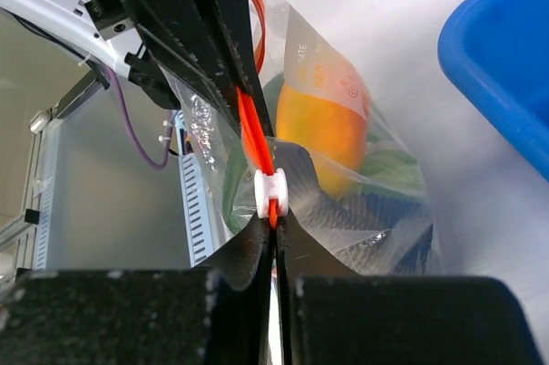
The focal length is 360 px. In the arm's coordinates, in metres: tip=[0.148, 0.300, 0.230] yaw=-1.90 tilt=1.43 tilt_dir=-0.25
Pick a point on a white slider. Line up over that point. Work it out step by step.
White slider: pixel (272, 194)
Spot straight below the gripper: (396, 305)
Offset right in the picture: about 0.011 m, ignoring height (the point only appears left of the landing spot because of the viewpoint)
Offset up in the picture: about 0.003 m
Picture right, in the arm's axes = (cos(yaw), sin(yaw)) = (cos(-1.90), sin(-1.90)) = (-0.323, -0.946)
Picture up, in the arm's axes = (-sin(yaw), cos(yaw)) = (0.946, -0.323)
Move = offset right * picture right + offset up * picture up = 0.011 * (-0.323, -0.946) + 0.003 * (0.946, -0.323) = (-0.001, -0.011) m
Goal = tip + move = (0.148, 0.300) + (-0.001, -0.011) = (0.147, 0.289) m
Distance to move = sqrt((-0.001)^2 + (-0.011)^2) = 0.011 m
Lined up already (within 0.02 m)? 0.011 < 0.02, so yes
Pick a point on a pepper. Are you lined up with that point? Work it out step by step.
Pepper: pixel (320, 126)
Spot straight below the gripper: (396, 305)
Offset right in the picture: about 0.012 m, ignoring height (the point only appears left of the landing spot because of the viewpoint)
Offset up in the picture: about 0.071 m
Picture right, in the arm's axes = (cos(yaw), sin(yaw)) = (cos(-1.90), sin(-1.90)) = (-0.323, -0.946)
Picture up, in the arm's axes = (-sin(yaw), cos(yaw)) = (0.946, -0.323)
Move = offset right * picture right + offset up * picture up = 0.012 * (-0.323, -0.946) + 0.071 * (0.946, -0.323) = (0.063, -0.034) m
Goal = tip + move = (0.148, 0.300) + (0.063, -0.034) = (0.211, 0.266) m
Distance to move = sqrt(0.063^2 + (-0.034)^2) = 0.072 m
Lined up (within 0.02 m)? 0.072 >= 0.02, so no
